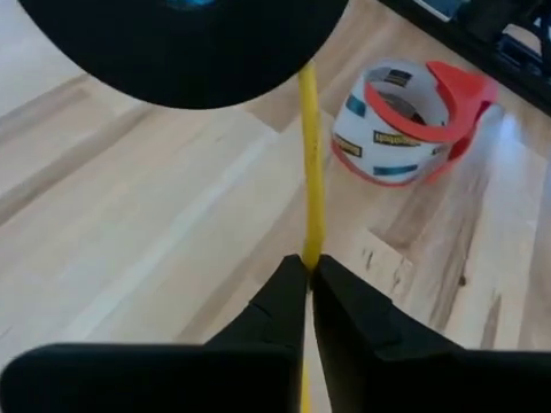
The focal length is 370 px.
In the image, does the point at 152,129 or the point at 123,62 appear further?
the point at 152,129

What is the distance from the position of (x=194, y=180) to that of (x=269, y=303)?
0.177 meters

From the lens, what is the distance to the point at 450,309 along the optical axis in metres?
0.252

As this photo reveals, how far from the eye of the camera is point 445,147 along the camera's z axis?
0.257 metres

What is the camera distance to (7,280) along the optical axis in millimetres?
176

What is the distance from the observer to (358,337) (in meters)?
0.063

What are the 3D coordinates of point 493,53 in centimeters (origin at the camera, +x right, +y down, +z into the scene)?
(24.7, -17.4, 42.7)

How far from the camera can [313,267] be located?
96 mm

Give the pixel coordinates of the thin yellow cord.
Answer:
(312, 171)

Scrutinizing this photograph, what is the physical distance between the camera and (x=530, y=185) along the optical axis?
355 mm

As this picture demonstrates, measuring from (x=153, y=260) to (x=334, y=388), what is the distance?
148 millimetres

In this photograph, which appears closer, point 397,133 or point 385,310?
point 385,310

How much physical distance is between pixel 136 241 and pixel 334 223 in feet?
0.426

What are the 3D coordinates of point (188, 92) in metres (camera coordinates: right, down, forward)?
(-0.018, -0.023, 0.075)

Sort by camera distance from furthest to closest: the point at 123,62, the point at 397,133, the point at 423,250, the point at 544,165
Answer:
the point at 544,165
the point at 423,250
the point at 397,133
the point at 123,62

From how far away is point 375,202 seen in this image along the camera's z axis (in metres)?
0.279

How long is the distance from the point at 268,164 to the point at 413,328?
210 mm

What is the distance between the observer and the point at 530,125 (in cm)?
41.5
